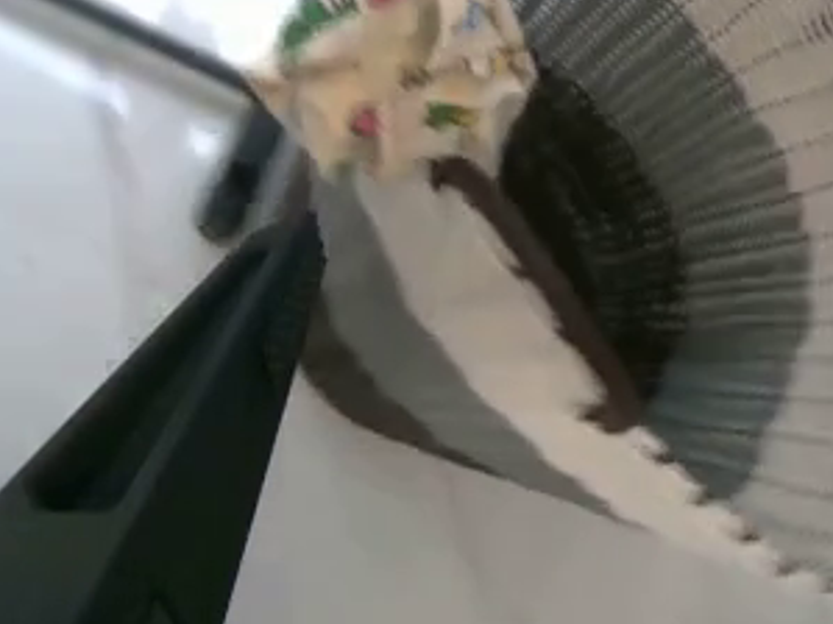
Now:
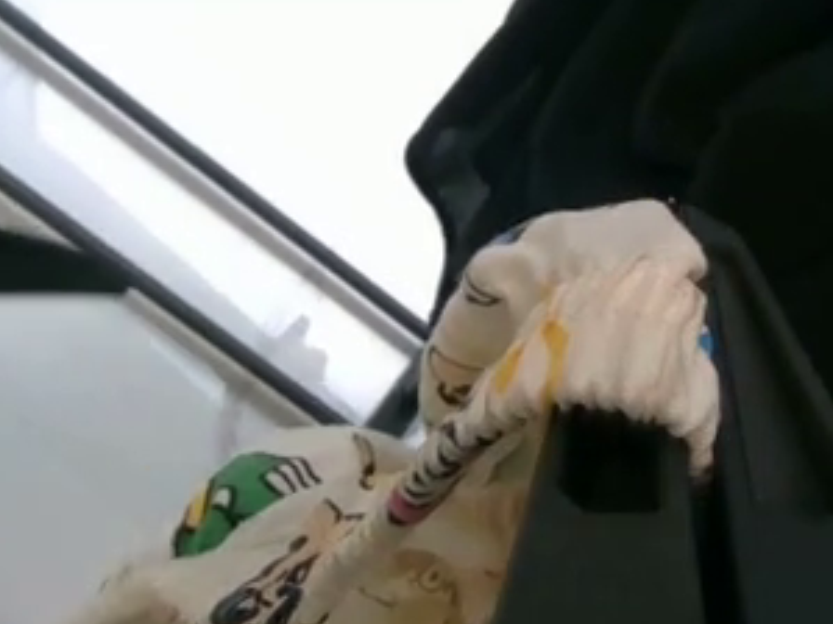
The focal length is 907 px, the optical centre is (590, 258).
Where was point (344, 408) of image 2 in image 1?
[237, 59]
